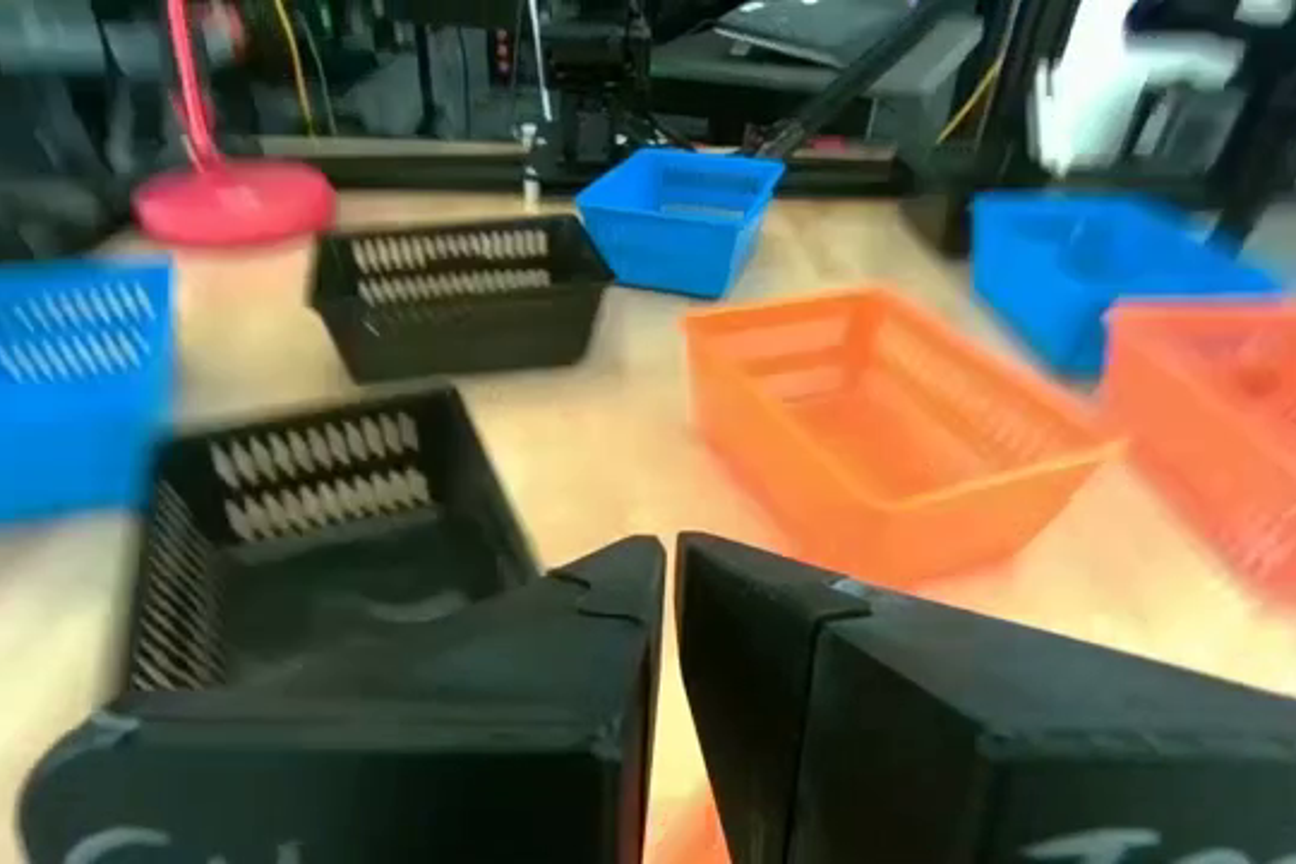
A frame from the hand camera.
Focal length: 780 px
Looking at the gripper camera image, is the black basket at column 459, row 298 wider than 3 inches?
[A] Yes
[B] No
[A] Yes
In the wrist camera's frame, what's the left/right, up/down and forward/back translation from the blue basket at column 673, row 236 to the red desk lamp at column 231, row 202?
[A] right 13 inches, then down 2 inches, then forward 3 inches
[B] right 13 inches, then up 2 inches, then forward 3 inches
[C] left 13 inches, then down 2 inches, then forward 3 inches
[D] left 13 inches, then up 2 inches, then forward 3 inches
[D] left 13 inches, then up 2 inches, then forward 3 inches
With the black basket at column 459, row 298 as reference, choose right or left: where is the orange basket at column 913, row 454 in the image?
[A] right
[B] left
[A] right
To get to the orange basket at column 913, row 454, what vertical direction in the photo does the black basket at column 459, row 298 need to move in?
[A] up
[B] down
[B] down
